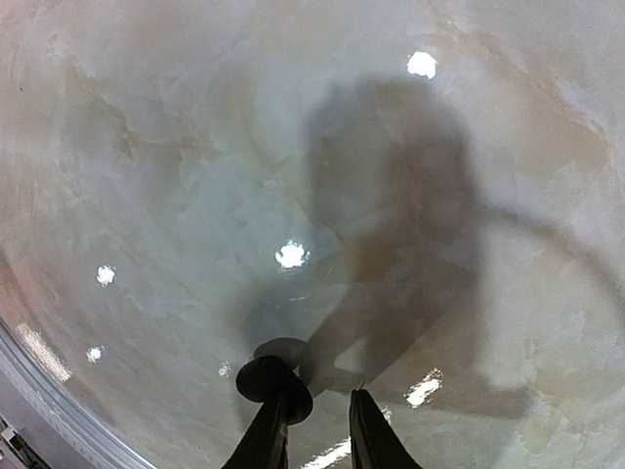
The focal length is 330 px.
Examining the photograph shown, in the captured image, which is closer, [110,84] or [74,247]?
[110,84]

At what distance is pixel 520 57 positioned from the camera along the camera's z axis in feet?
0.192

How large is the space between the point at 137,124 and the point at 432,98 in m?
0.084

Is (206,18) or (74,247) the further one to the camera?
(74,247)

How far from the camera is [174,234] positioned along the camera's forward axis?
3.85 inches

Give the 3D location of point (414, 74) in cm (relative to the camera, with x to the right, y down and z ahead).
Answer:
(2.3, -3.6, 6.7)

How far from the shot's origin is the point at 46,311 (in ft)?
0.469

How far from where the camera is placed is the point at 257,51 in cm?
7.4

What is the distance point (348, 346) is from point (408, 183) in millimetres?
51

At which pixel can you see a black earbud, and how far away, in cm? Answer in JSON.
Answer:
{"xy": [273, 376], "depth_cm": 9.9}

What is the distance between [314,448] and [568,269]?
113mm

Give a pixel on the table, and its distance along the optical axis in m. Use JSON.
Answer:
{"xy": [176, 176], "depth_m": 0.091}

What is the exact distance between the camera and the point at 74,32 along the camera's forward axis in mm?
84

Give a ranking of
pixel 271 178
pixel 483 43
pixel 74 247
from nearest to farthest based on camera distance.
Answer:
pixel 483 43, pixel 271 178, pixel 74 247

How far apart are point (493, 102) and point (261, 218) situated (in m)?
0.065

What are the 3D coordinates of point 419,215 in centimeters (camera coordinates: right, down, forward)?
(2.5, -0.4, 7.7)

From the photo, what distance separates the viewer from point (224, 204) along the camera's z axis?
90 mm

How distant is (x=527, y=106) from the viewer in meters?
0.062

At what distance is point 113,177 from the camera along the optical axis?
0.320 ft
